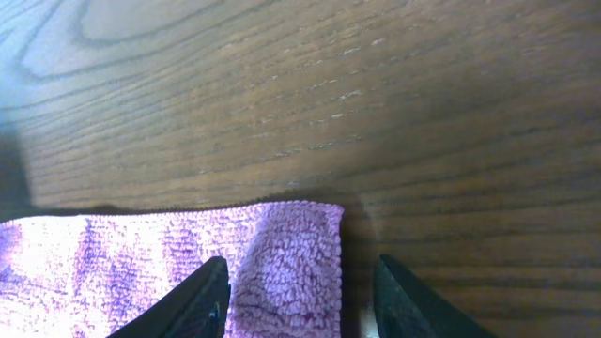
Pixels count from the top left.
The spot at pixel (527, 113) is 0 inches above the table.
